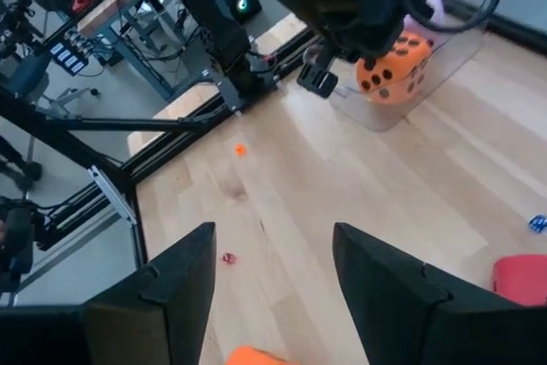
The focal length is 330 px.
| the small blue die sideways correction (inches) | 12.5 right |
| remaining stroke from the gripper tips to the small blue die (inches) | 9.1 |
